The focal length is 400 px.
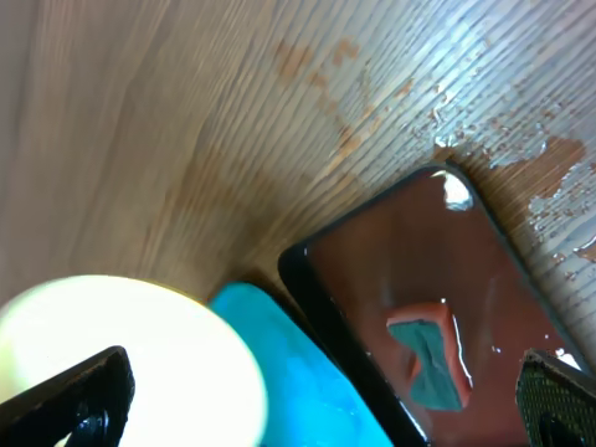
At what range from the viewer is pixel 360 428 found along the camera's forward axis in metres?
0.440

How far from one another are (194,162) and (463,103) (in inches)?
10.87

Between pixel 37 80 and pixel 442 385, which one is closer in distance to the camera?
pixel 442 385

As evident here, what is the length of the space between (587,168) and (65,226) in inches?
25.28

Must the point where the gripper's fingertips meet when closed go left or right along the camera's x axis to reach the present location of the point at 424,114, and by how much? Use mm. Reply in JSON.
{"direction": "right", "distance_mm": 90}

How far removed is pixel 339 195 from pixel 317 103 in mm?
81

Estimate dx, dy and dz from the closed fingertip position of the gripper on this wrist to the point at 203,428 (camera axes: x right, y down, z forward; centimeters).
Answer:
(-7.2, 10.9, 19.1)

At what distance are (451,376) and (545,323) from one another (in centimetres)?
8.8

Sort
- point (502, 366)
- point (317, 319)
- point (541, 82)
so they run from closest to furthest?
point (541, 82) → point (502, 366) → point (317, 319)

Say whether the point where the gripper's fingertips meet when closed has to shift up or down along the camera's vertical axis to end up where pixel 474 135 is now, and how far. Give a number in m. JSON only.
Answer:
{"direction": "up", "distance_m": 0.098}

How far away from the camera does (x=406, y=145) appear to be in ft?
1.026

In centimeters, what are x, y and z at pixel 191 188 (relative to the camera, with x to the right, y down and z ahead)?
(-11.5, -3.9, 45.0)

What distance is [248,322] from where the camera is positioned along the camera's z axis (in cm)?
47.0

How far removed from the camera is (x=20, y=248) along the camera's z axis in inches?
27.72

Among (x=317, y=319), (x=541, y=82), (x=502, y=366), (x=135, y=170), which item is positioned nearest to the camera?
(x=541, y=82)

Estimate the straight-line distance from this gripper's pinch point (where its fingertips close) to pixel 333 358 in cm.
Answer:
31.6

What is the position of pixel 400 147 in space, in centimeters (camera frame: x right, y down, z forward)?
(8.2, -6.1, 31.6)

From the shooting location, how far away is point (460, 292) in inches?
12.87

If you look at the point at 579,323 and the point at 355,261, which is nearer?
the point at 579,323

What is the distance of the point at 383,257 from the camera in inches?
13.89

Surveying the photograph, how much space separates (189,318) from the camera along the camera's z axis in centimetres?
27.0

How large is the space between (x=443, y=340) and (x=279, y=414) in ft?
0.873

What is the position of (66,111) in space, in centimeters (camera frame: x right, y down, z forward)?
(-28.7, -14.0, 51.6)

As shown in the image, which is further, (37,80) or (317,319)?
(37,80)

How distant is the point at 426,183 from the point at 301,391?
0.960 ft

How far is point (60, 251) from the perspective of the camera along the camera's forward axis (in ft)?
2.099

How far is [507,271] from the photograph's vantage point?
0.989ft
